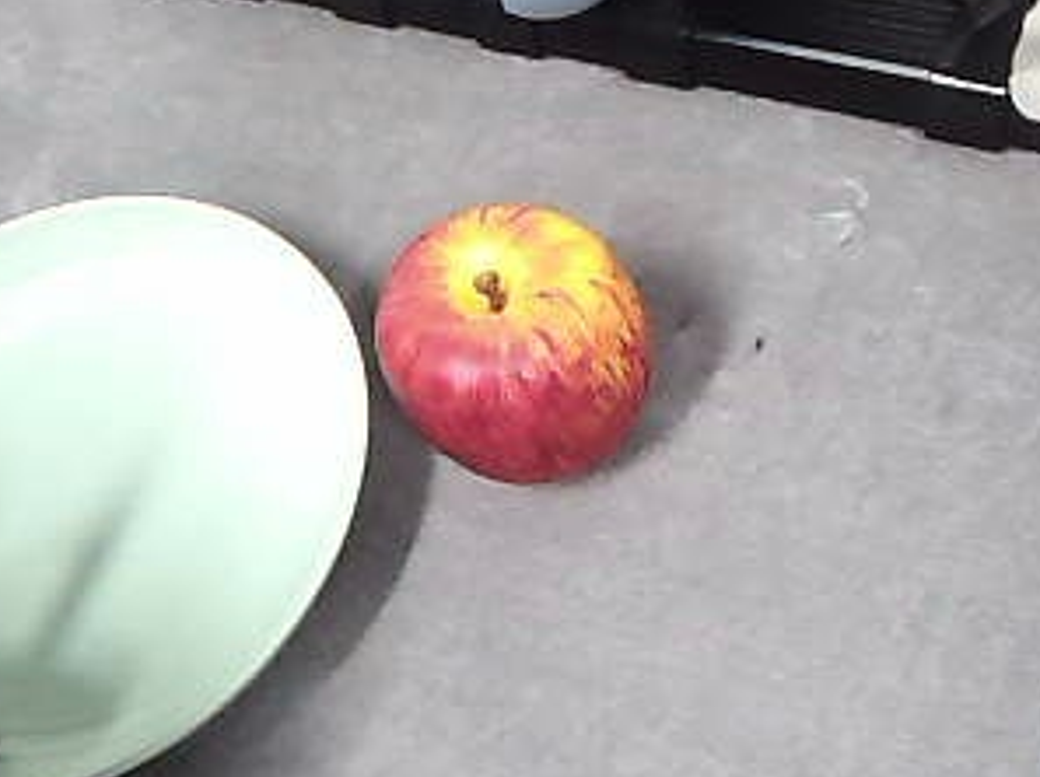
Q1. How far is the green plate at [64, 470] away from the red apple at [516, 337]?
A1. 17.2 centimeters

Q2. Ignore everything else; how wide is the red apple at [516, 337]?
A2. 7.1 centimeters

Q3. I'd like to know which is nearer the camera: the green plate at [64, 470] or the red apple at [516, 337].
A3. The red apple

